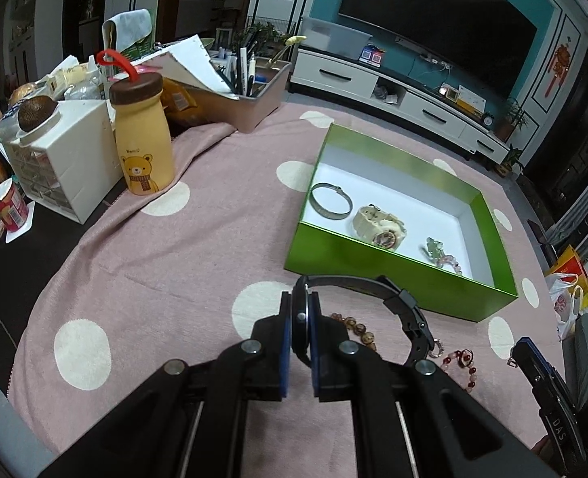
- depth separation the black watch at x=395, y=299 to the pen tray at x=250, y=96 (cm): 25.2
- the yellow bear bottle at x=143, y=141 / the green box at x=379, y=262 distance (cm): 26.9
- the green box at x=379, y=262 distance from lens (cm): 20.6
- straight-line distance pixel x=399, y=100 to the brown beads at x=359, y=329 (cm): 192.0
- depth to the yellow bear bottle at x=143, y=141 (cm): 21.8
